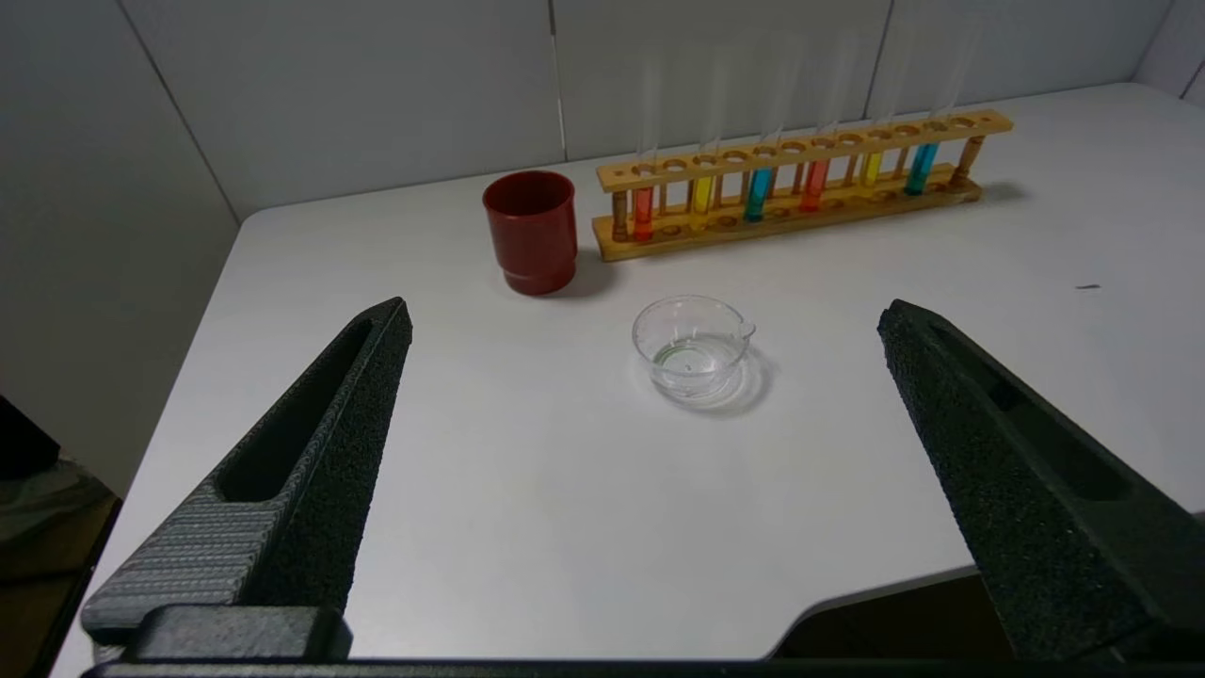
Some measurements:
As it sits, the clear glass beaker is 2.9 cm tall.
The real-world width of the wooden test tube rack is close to 9.0 cm.
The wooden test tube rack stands 8.6 cm high.
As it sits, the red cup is 8.5 cm tall.
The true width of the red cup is 7.3 cm.
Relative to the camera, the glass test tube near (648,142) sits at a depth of 75.3 cm.
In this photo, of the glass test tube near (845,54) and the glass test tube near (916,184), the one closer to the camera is the glass test tube near (916,184).
